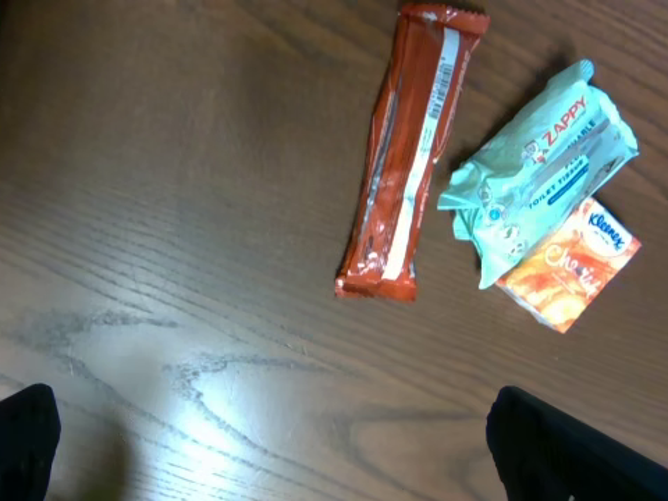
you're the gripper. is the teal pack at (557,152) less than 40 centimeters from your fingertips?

Yes

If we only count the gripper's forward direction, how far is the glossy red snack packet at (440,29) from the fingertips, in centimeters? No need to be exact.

21 centimeters

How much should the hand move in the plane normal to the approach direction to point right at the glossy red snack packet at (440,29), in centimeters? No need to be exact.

Right by 10 centimeters, up by 7 centimeters

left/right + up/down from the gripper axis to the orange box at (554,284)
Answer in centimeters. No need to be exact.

Right by 17 centimeters, down by 7 centimeters

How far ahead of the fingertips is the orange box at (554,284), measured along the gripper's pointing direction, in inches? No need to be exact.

7 inches

